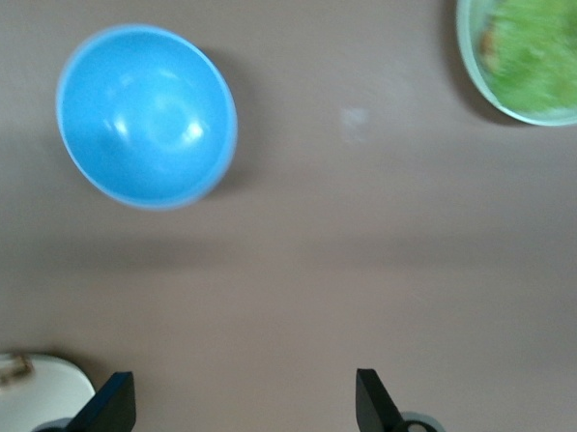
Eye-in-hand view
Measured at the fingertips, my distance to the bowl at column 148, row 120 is 0.257 metres.
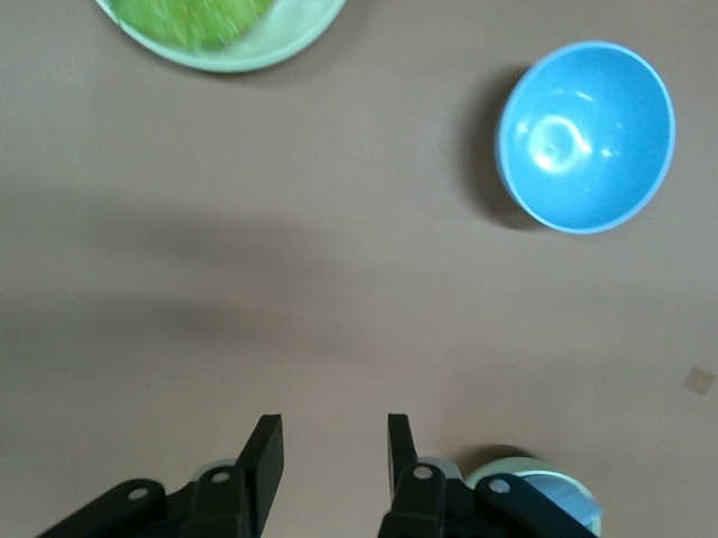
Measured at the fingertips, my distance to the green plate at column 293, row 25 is 0.286 metres.
